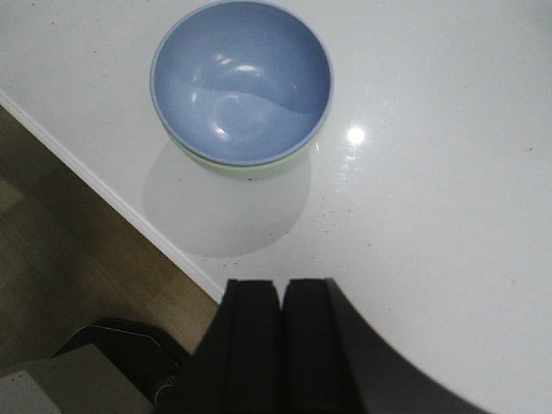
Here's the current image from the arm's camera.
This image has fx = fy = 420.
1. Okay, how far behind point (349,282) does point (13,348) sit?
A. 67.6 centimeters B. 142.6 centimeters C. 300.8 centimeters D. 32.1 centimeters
A
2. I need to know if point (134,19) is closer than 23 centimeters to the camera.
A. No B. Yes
A
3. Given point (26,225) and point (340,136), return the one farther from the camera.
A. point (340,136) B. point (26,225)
B
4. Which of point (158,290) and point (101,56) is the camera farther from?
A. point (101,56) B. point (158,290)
B
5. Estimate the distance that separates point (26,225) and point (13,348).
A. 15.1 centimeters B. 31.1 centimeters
B
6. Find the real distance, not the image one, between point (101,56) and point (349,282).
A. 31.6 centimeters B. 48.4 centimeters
A
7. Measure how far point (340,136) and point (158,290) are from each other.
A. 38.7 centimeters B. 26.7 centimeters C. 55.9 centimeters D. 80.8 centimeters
D
